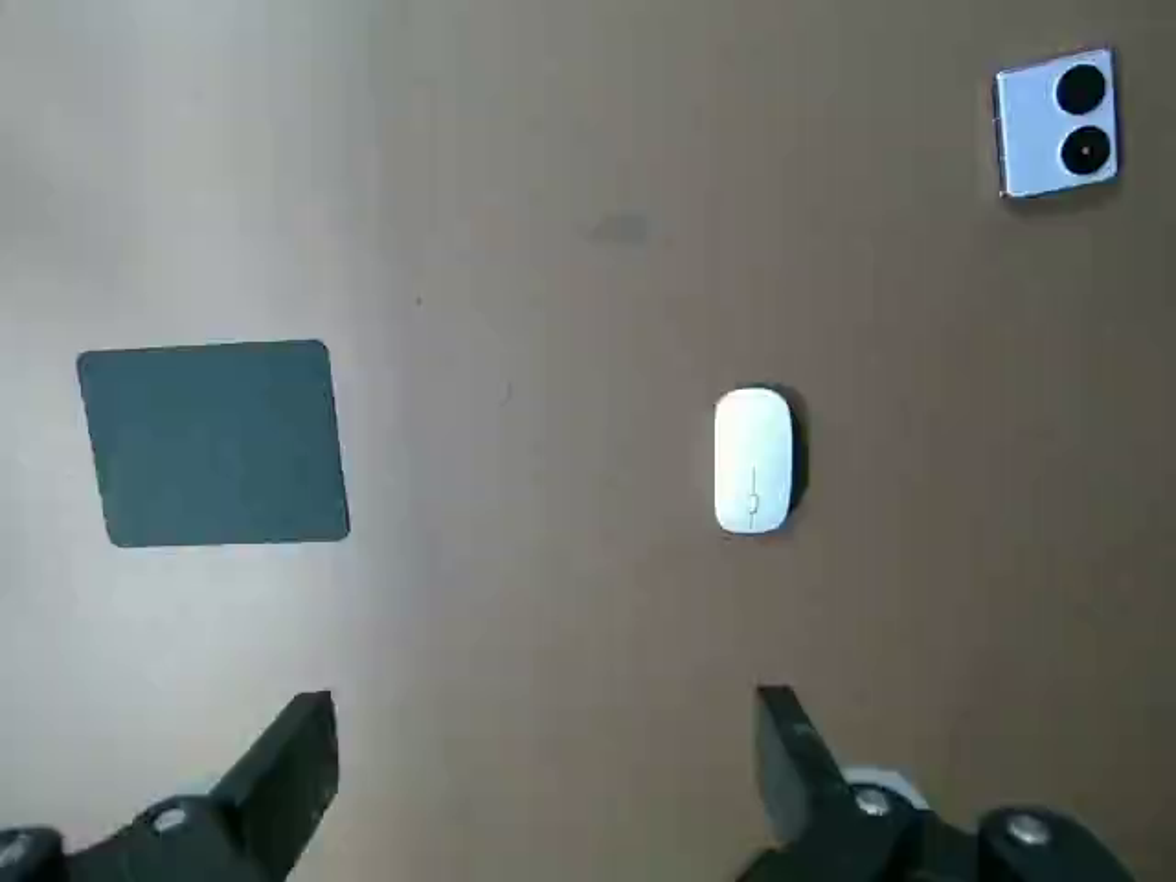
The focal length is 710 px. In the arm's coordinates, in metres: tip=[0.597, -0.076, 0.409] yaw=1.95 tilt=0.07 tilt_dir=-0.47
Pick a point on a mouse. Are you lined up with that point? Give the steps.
Mouse: pixel (754, 418)
Where the gripper would land: (610, 428)
Gap right in the picture ≈ 0.109 m
Gap up in the picture ≈ 0.009 m
Picture right, in the arm's axes = (cos(yaw), sin(yaw)) = (cos(1.95), sin(1.95)) = (-0.370, 0.929)
Picture up, in the arm's axes = (-sin(yaw), cos(yaw)) = (-0.929, -0.370)
Move = gap right * picture right + gap up * picture up = 0.109 * (-0.370, 0.929) + 0.009 * (-0.929, -0.370) = (-0.049, 0.098) m
Target = tip + move = (0.597, -0.076) + (-0.049, 0.098) = (0.548, 0.022) m
Distance to move = sqrt((-0.049)^2 + 0.098^2) = 0.110 m
Lined up (within 0.02 m)? 0.110 >= 0.02, so no
